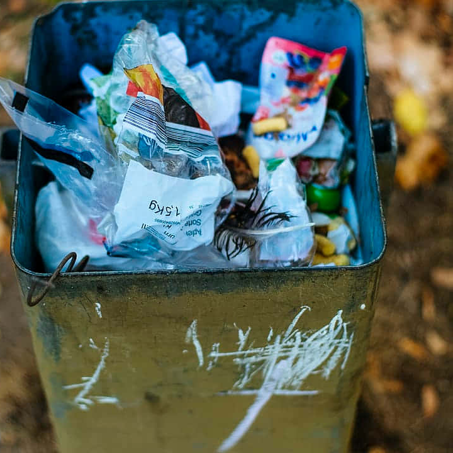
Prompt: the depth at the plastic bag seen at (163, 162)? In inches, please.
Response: 36.6 inches.

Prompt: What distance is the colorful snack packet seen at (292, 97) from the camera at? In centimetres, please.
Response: Looks like 106.5 centimetres.

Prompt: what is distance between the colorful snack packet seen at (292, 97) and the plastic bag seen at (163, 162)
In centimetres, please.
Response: I'd say 19.5 centimetres.

